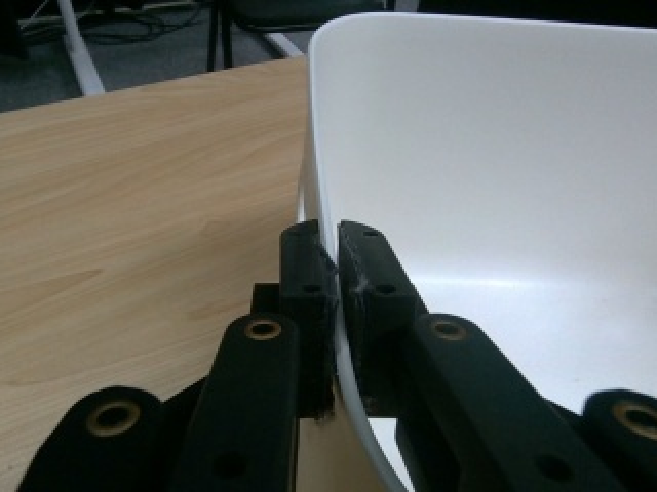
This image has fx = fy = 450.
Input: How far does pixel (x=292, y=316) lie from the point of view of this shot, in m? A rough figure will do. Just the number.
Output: 0.08
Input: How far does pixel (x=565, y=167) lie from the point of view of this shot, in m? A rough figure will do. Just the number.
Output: 0.24
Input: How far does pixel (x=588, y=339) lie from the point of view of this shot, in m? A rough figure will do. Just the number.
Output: 0.25
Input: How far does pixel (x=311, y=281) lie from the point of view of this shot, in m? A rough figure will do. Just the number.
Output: 0.08
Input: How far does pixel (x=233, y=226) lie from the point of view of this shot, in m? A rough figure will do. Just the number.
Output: 0.29
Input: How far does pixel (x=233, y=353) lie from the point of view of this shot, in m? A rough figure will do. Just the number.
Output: 0.07
